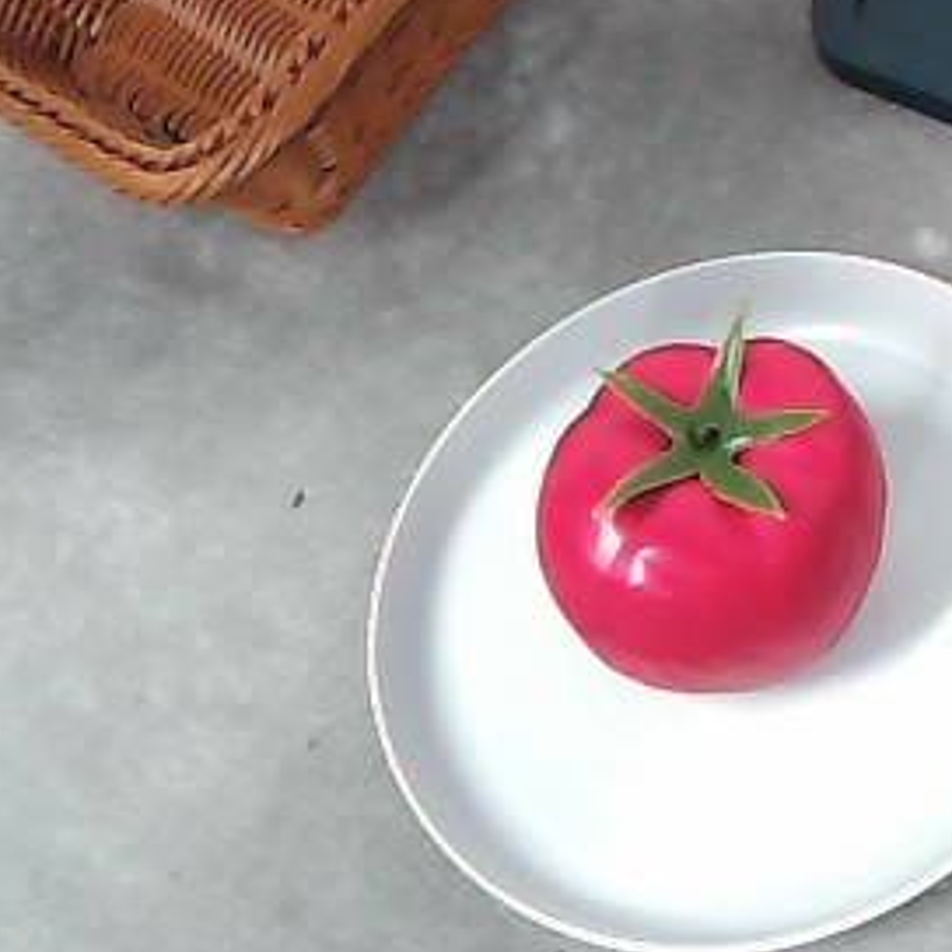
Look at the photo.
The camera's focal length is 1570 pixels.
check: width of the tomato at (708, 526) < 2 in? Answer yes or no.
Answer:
no
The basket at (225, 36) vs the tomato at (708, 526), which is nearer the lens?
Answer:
the tomato
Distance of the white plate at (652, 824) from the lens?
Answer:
about 37.8 cm
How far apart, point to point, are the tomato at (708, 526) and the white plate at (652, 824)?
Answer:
about 8.0 cm
